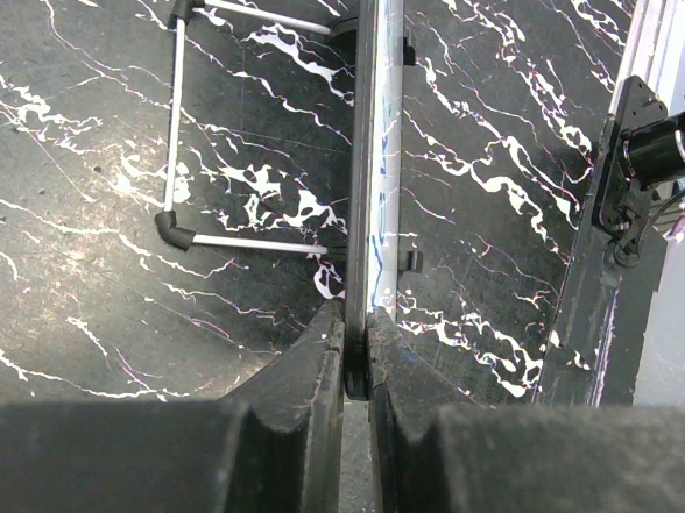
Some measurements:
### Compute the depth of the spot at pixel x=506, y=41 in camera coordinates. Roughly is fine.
0.45 meters

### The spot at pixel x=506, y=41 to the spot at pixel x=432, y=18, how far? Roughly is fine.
0.08 meters

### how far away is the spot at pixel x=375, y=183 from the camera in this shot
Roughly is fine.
0.13 meters

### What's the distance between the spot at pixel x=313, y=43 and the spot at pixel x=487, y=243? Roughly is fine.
0.20 meters

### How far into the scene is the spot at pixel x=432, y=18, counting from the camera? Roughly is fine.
0.41 meters

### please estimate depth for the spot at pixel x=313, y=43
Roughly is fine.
0.36 meters

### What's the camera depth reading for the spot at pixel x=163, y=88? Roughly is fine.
0.30 meters

